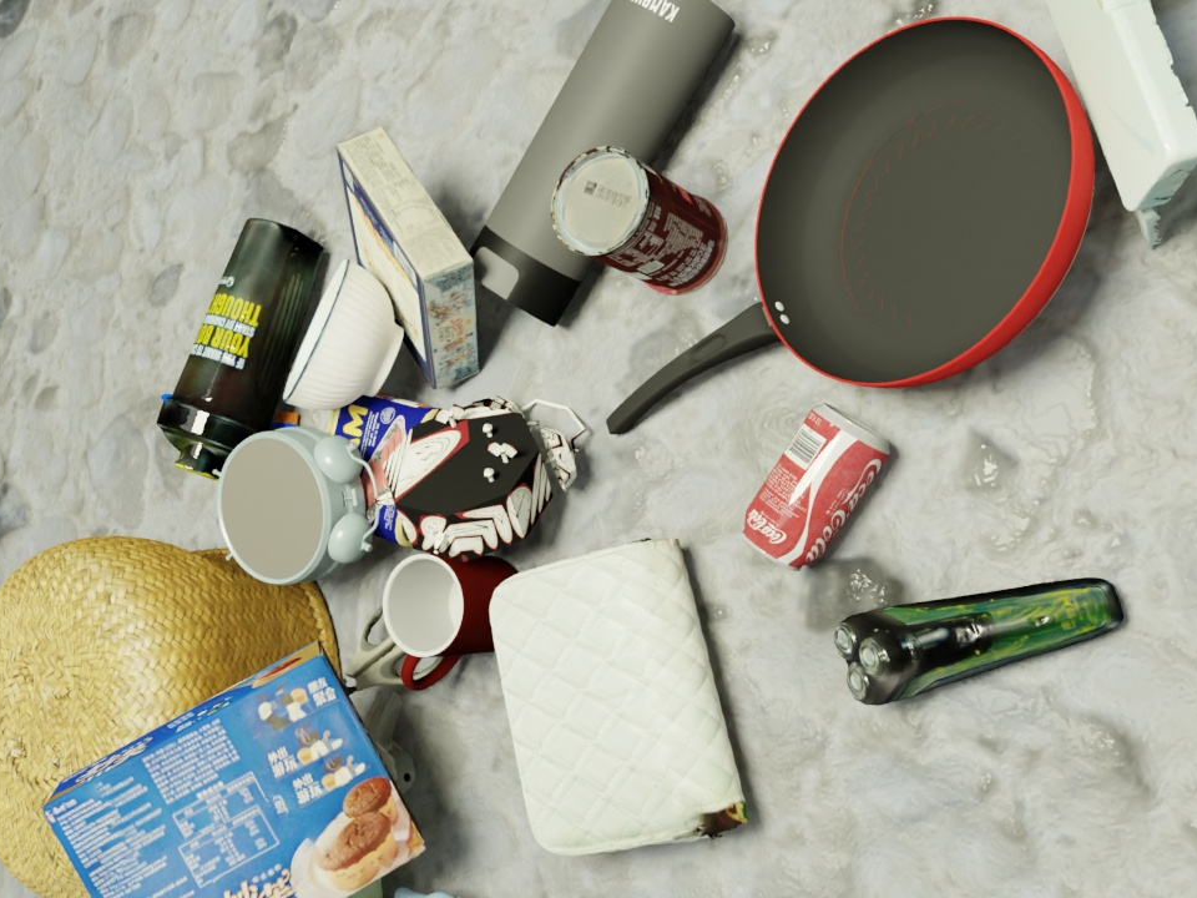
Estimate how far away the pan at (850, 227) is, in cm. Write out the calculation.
Opposite edges: (609, 431), (1063, 74)
Physical size parallel to the image plane ≈ 35.8 cm
Apparent size = √((1063 - 609)² + (431 - 74)²) = 578 px
Focal length ≈ 1140 px
Distance = focal length · physical size / apparent size = 1140 · 35.8 / 578 = 70.6 cm
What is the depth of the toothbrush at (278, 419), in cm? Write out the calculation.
Opposite edges: (161, 399), (299, 418)
Physical size parallel to the image plane ≈ 12.7 cm
Apparent size = √((299 - 161)² + (418 - 399)²) = 139 px
Distance = focal length · physical size / apparent size = 1140 · 12.7 / 139 = 104.2 cm
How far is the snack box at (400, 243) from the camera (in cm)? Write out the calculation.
Opposite edges: (345, 140), (479, 370)
Physical size parallel to the image plane ≈ 20.0 cm
Apparent size = √((479 - 345)² + (370 - 140)²) = 266 px
Distance = focal length · physical size / apparent size = 1140 · 20.0 / 266 = 85.7 cm
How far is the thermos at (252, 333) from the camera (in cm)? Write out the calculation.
Opposite edges: (300, 231), (187, 471)
Physical size parallel to the image plane ≈ 22.6 cm
Apparent size = √((300 - 187)² + (471 - 231)²) = 265 px
Distance = focal length · physical size / apparent size = 1140 · 22.6 / 265 = 97.2 cm
